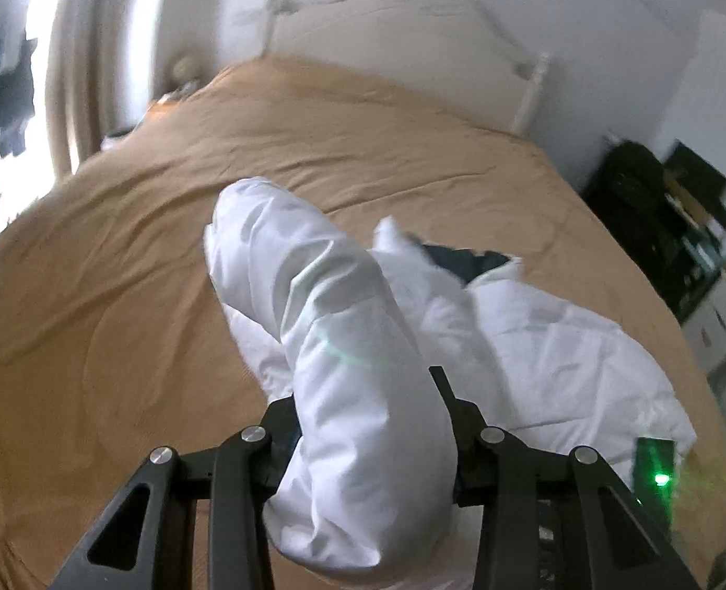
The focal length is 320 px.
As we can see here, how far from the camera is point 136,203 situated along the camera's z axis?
35.0cm

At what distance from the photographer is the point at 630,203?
3.522ft

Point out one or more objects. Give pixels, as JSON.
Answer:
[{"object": "quilt", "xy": [563, 346]}, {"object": "window", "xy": [39, 12]}]

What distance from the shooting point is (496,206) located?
613 millimetres

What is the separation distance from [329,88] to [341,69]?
22.5 centimetres

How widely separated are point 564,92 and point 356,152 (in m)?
1.416

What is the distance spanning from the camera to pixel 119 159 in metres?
0.420

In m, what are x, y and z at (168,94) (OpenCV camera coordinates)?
(-0.957, -0.955, 1.109)

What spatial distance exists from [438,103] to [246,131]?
1040 mm

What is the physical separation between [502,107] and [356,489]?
1.692 m

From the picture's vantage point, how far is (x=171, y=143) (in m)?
0.504

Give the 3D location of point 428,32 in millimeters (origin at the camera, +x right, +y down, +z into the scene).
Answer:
(281, -1185, 1062)

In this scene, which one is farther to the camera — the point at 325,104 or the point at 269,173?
the point at 325,104

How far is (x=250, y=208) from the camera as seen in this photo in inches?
4.52

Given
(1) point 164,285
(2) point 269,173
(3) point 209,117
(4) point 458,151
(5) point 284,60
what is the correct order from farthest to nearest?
1. (5) point 284,60
2. (4) point 458,151
3. (3) point 209,117
4. (2) point 269,173
5. (1) point 164,285

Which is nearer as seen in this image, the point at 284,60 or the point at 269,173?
the point at 269,173

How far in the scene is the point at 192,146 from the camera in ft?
1.678

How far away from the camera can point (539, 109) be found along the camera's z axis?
4.171 ft
